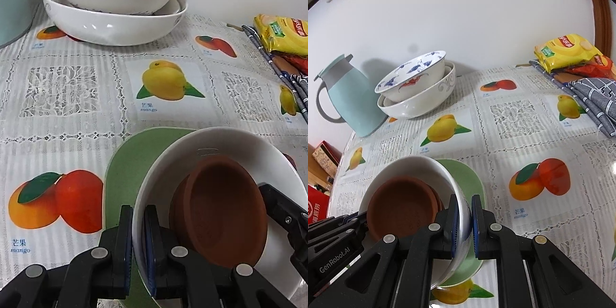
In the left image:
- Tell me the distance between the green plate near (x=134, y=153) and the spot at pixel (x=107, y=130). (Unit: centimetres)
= 6.3
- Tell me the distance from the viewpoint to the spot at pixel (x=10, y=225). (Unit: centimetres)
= 13.1
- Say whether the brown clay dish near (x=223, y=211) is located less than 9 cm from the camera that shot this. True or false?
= false
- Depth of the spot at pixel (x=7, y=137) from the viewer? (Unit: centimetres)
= 15.8
